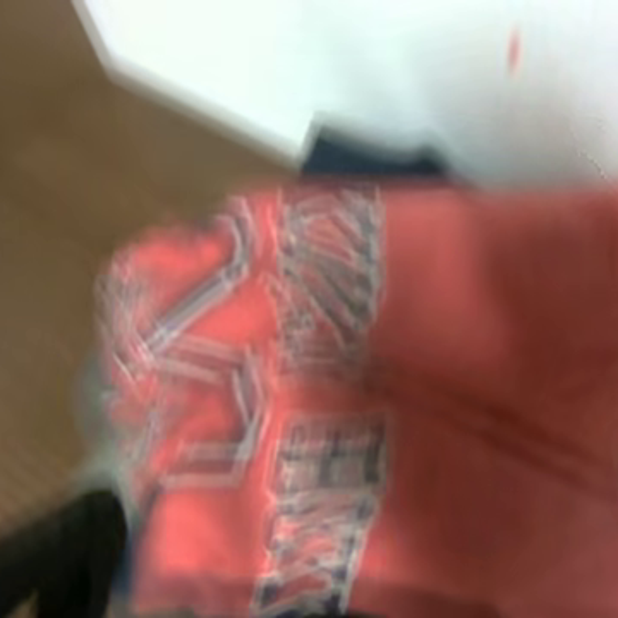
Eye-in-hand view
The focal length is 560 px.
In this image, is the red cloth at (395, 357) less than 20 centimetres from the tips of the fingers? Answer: yes
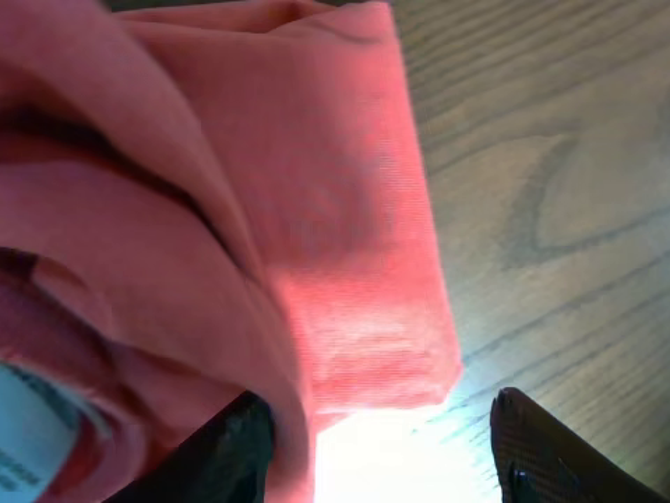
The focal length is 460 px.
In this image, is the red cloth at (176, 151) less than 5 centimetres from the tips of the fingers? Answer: no
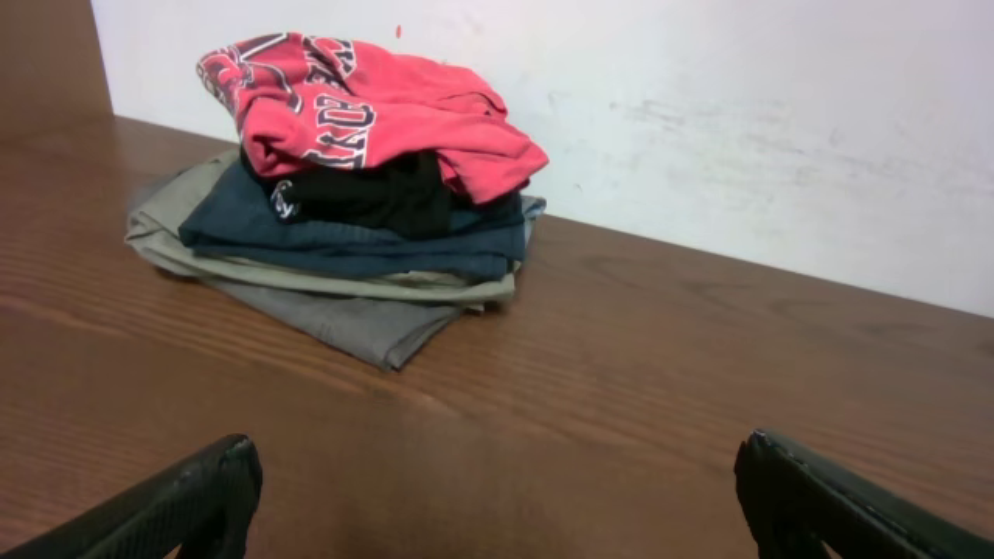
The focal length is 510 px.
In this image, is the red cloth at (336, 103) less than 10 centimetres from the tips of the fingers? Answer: no
